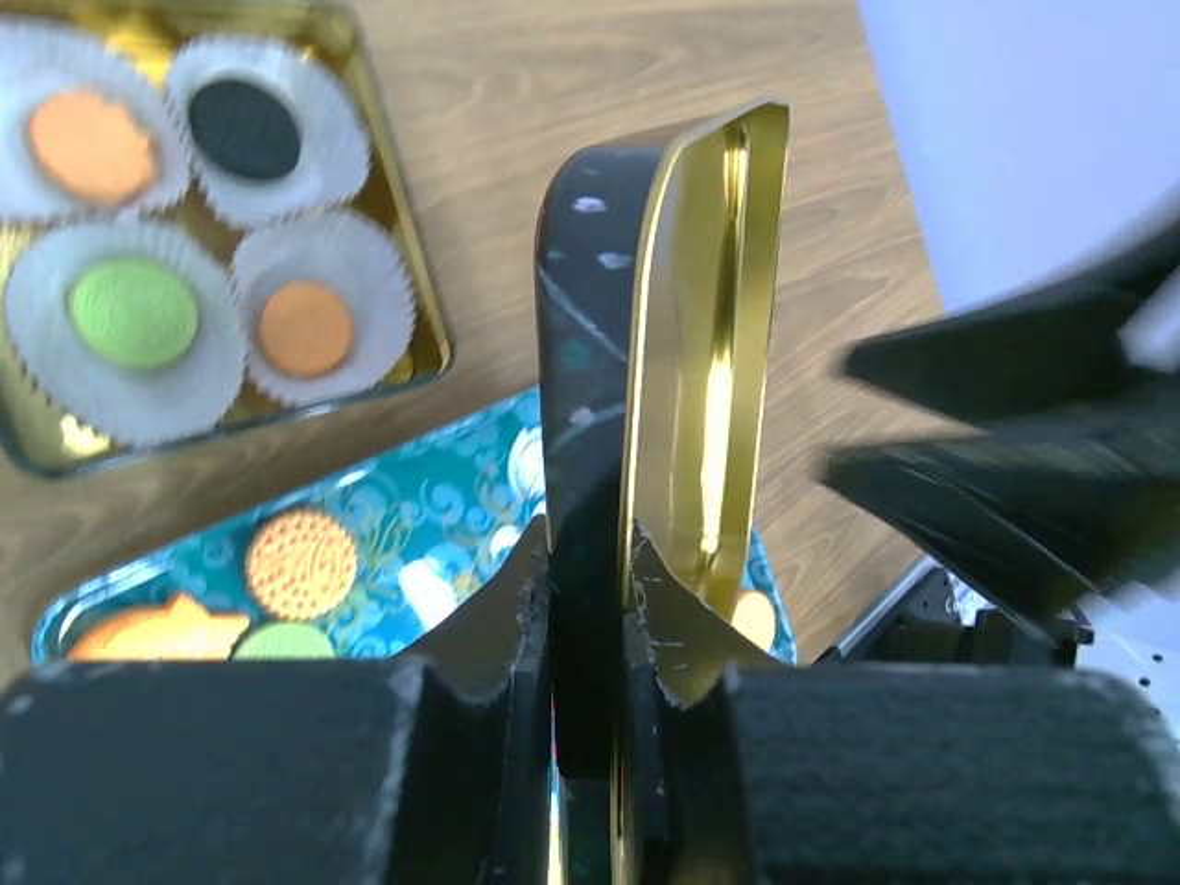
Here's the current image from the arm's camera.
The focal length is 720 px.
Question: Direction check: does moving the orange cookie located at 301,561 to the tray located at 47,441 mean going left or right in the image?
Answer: left

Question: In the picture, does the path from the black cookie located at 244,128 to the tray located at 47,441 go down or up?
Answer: down

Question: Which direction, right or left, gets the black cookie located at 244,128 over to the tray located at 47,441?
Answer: left

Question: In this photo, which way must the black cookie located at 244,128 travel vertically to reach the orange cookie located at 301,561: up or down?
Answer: down

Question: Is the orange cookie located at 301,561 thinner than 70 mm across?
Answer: yes

